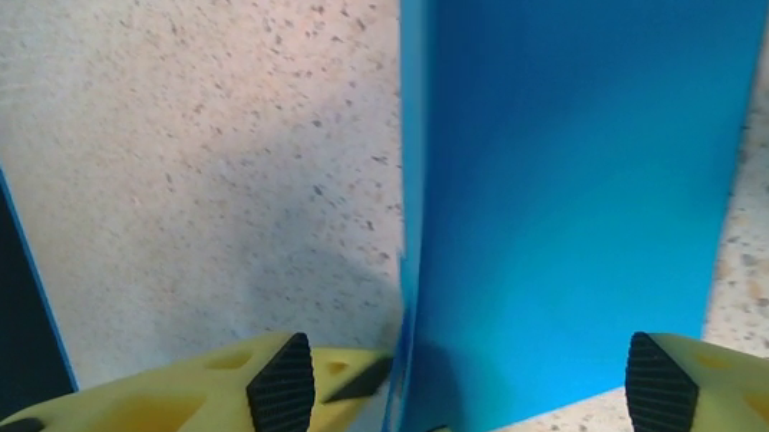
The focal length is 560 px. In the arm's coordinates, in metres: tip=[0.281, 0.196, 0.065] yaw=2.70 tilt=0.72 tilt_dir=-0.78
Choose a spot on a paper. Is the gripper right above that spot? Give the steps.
Paper: at (590, 162)
Where the gripper would land: (617, 252)
Gap right in the picture ≈ -0.008 m
Gap up in the picture ≈ 0.022 m
Picture right, in the arm's axes = (cos(yaw), sin(yaw)) = (cos(2.70), sin(2.70)) = (-0.904, 0.427)
Picture up, in the arm's axes = (-sin(yaw), cos(yaw)) = (-0.427, -0.904)
Move = gap right × picture right + gap up × picture up = -0.008 × (-0.904, 0.427) + 0.022 × (-0.427, -0.904) = (-0.002, -0.023) m
Goal = tip + move = (0.281, 0.196) + (-0.002, -0.023) = (0.279, 0.173) m
Length of the move = √((-0.002)² + (-0.023)²) = 0.023 m
Lined up (within 0.02 m)? 0.023 ≥ 0.02, so no
